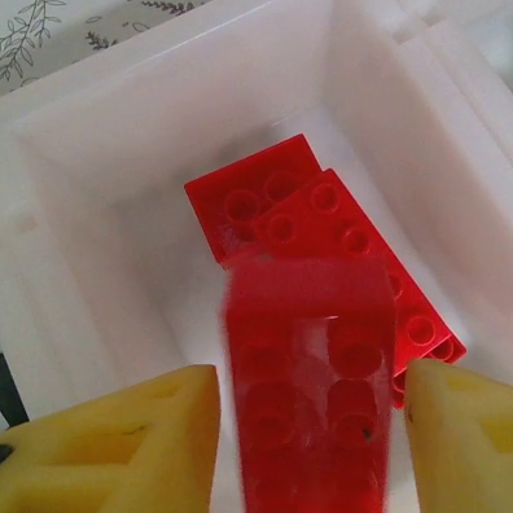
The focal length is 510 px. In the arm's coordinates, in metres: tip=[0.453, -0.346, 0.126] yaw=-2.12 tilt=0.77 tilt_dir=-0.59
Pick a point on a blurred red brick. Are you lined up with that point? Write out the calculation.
Blurred red brick: pixel (306, 410)
Spot straight below the gripper: (313, 387)
Error right in the picture: about -0.002 m
Error up in the picture: about -0.003 m
Picture right, in the arm's axes = (cos(yaw), sin(yaw)) = (cos(-2.12), sin(-2.12)) = (-0.522, -0.853)
Picture up, in the arm's axes = (-sin(yaw), cos(yaw)) = (0.853, -0.522)
Move = error right * picture right + error up * picture up = -0.002 * (-0.522, -0.853) + (-0.003) * (0.853, -0.522) = (-0.002, 0.003) m
Goal = tip + move = (0.453, -0.346) + (-0.002, 0.003) = (0.451, -0.343) m
Length of the move = sqrt((-0.002)^2 + 0.003^2) = 0.004 m
Lined up (within 0.02 m)? 0.004 < 0.02, so yes
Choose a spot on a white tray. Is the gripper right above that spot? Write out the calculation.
White tray: pixel (144, 125)
Spot straight below the gripper: (313, 387)
Error right in the picture: about -0.051 m
Error up in the picture: about 0.077 m
Picture right, in the arm's axes = (cos(yaw), sin(yaw)) = (cos(-2.12), sin(-2.12)) = (-0.522, -0.853)
Picture up, in the arm's axes = (-sin(yaw), cos(yaw)) = (0.853, -0.522)
Move = error right * picture right + error up * picture up = -0.051 * (-0.522, -0.853) + 0.077 * (0.853, -0.522) = (0.092, 0.003) m
Goal = tip + move = (0.453, -0.346) + (0.092, 0.003) = (0.545, -0.343) m
Length of the move = sqrt(0.092^2 + 0.003^2) = 0.092 m
Lined up (within 0.02 m)? 0.092 >= 0.02, so no
